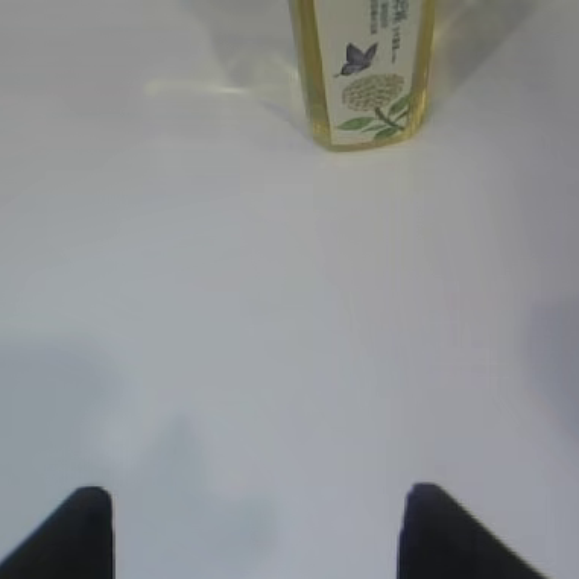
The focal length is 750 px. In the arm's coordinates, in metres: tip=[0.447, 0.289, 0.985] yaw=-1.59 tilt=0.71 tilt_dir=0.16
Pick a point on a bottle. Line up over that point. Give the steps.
Bottle: at (363, 49)
Spot straight below the gripper: (326, 576)
Gap right in the image ≈ 0.026 m
Gap up in the image ≈ 0.216 m
Image right, in the arm's axes = (cos(yaw), sin(yaw)) = (cos(-1.59), sin(-1.59)) = (-0.019, -1.000)
Image up, in the arm's axes = (-sin(yaw), cos(yaw)) = (1.000, -0.019)
Move = gap right × image right + gap up × image up = 0.026 × (-0.019, -1.000) + 0.216 × (1.000, -0.019) = (0.216, -0.030) m
Goal = tip + move = (0.447, 0.289) + (0.216, -0.030) = (0.663, 0.259) m
Distance to move = √(0.216² + (-0.030)²) = 0.218 m
Lined up before the move (within 0.02 m)? 0.218 ≥ 0.02, so no
